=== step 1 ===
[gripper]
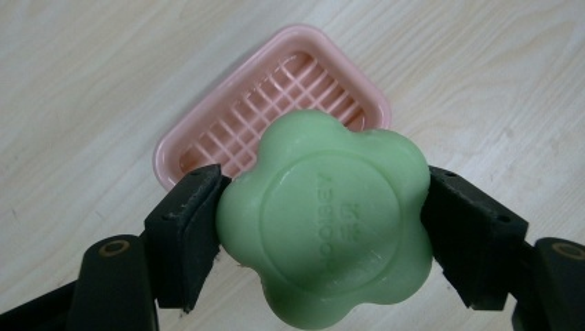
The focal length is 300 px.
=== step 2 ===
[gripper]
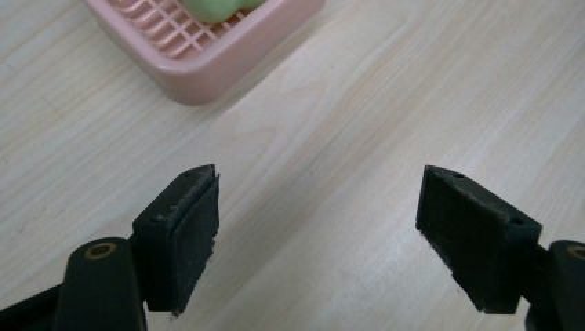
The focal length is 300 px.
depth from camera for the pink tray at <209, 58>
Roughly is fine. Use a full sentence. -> The distance from the camera to the pink tray at <209, 58> is 14 cm.
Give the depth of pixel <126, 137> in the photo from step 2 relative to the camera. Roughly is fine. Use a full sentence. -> Pixel <126, 137> in the photo from step 2 appears at a camera distance of 16 cm.
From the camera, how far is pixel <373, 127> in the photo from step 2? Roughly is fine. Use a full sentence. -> The camera's distance to pixel <373, 127> in the photo from step 2 comes out to 17 cm.
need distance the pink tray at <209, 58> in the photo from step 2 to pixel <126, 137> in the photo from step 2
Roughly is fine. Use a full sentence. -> Going straight from the pink tray at <209, 58> in the photo from step 2 to pixel <126, 137> in the photo from step 2 covers 7 cm.
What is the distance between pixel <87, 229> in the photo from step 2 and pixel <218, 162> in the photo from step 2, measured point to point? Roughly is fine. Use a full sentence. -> The segment joining pixel <87, 229> in the photo from step 2 and pixel <218, 162> in the photo from step 2 has a length of 7 cm.
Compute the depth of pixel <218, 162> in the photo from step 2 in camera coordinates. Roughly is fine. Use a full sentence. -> Relative to the camera, pixel <218, 162> in the photo from step 2 sits at a depth of 16 cm.
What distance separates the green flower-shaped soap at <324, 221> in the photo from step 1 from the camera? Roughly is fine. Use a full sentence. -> From where the picture was taken, the green flower-shaped soap at <324, 221> in the photo from step 1 is about 8 cm away.
